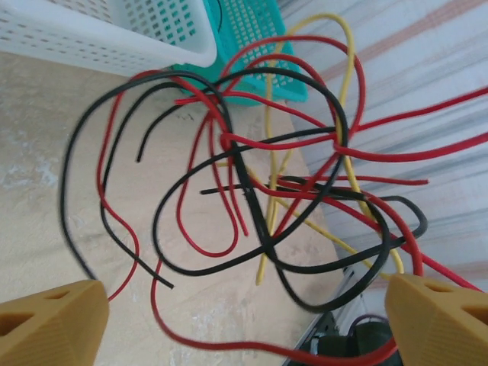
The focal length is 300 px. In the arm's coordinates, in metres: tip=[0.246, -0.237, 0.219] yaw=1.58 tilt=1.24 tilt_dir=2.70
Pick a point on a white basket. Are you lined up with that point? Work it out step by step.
White basket: at (123, 37)
Spot straight below the gripper: (9, 329)
Error right in the picture ≈ -0.031 m, ignoring height (the point only appears right of the landing spot because of the viewpoint)
Error up in the picture ≈ 0.189 m
Picture right, in the arm's axes = (cos(yaw), sin(yaw)) = (cos(1.58), sin(1.58)) = (-0.009, 1.000)
Picture up, in the arm's axes = (-sin(yaw), cos(yaw)) = (-1.000, -0.009)
Move = error right × picture right + error up × picture up = -0.031 × (-0.009, 1.000) + 0.189 × (-1.000, -0.009) = (-0.189, -0.033) m
Target = tip + move = (0.246, -0.237) + (-0.189, -0.033) = (0.057, -0.270) m
Length of the move = √((-0.189)² + (-0.033)²) = 0.192 m
Lined up (within 0.02 m)? 0.192 ≥ 0.02, so no
